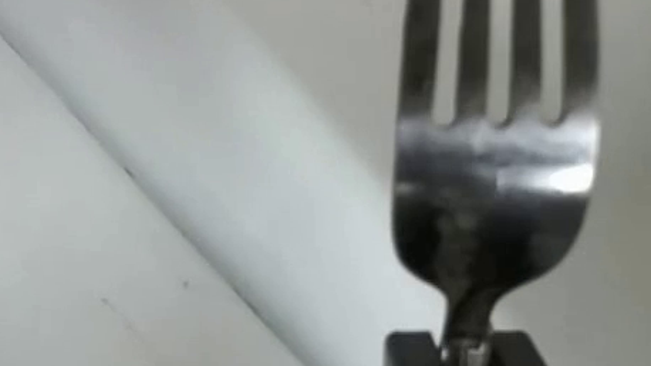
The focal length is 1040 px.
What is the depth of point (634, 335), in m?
0.387
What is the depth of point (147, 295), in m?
0.265
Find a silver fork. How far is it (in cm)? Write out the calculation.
Position in the image: (491, 175)
Edges: (399, 94), (591, 101)
Apparent size = sqrt((591 - 399)**2 + (101 - 94)**2) = 192 px
Real size ~ 2.9 cm
Distance = focal length * real size / apparent size = 1040 * 2.9 / 192 = 15.7 cm
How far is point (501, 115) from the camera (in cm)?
16.1
